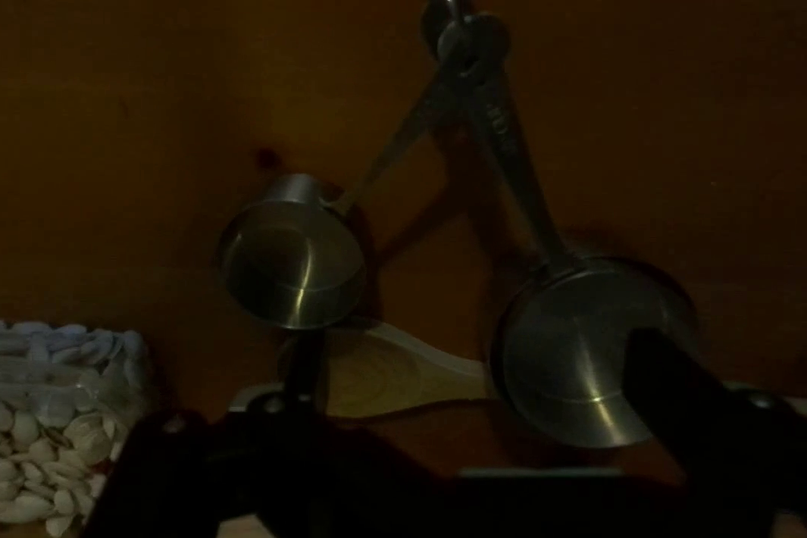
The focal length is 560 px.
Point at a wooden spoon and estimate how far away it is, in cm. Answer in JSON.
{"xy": [408, 375], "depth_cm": 27.8}
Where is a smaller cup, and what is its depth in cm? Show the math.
Pixel: (292, 266)
Endpoints: (246, 205), (340, 321)
Size in pixels = √((340 - 246)² + (321 - 205)²) = 149 px
Actual size ≈ 6.3 cm
Distance from the camera = focal length × actual size / size in pixels = 560 × 6.3 / 149 = 23.7 cm
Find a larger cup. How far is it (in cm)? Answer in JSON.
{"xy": [569, 356], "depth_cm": 22.1}
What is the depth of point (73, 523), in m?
0.28
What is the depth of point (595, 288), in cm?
20.7
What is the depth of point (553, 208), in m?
0.24
